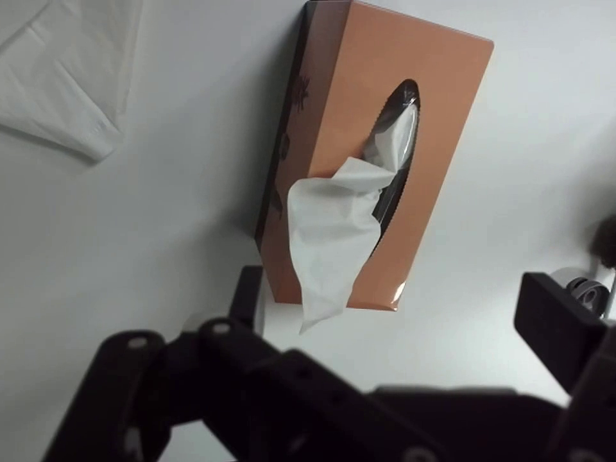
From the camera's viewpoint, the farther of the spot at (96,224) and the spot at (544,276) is the spot at (96,224).
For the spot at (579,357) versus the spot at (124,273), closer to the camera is the spot at (579,357).
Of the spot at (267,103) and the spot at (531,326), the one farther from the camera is the spot at (267,103).
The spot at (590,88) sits 522 millimetres from the camera.
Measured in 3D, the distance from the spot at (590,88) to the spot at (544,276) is 475 millimetres.
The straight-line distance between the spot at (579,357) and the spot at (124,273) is 429 millimetres.
